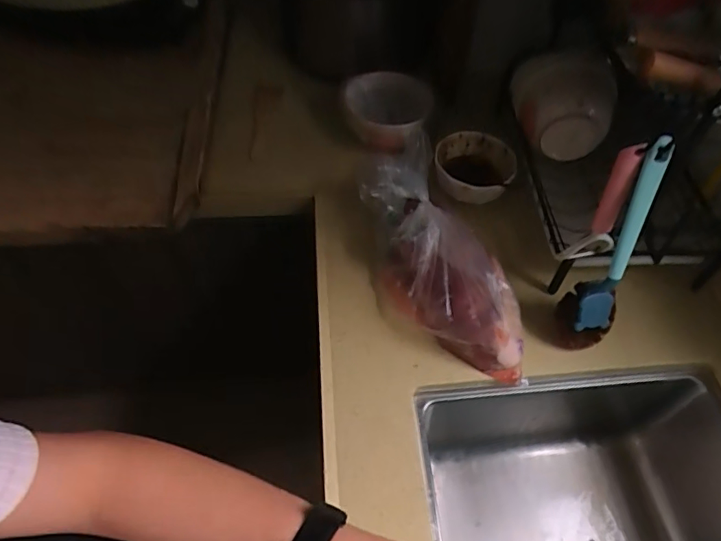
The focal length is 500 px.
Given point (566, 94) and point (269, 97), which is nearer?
point (566, 94)

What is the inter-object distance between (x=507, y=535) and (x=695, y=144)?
586 millimetres

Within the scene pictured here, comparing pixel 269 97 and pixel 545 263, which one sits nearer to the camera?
pixel 545 263

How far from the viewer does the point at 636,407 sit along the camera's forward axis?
73.1 cm

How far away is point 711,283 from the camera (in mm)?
705

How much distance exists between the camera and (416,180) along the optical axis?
2.272 ft

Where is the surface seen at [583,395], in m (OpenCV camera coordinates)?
(0.347, 0.193, 0.750)

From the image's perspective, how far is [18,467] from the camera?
11.06 inches

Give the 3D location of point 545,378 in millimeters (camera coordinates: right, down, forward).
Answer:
(242, 141, 634)

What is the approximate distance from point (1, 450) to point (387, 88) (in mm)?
771

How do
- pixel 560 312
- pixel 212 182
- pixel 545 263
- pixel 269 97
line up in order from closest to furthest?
pixel 560 312 → pixel 545 263 → pixel 212 182 → pixel 269 97

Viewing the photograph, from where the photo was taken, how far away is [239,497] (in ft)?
1.100

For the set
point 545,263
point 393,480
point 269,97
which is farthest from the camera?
point 269,97

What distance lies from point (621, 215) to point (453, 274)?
21.3 cm

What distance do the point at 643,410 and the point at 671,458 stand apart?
11.4 cm

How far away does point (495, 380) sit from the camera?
2.055ft

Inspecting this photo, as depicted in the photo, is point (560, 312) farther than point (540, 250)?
No

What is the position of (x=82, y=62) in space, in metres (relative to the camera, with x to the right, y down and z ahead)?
(-0.460, -0.348, 0.886)

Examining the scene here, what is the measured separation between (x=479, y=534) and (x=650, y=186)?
54.1cm

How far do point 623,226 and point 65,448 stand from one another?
22.02 inches

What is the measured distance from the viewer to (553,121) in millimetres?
741

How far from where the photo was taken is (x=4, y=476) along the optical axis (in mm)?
272

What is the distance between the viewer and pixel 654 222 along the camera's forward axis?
22.70 inches
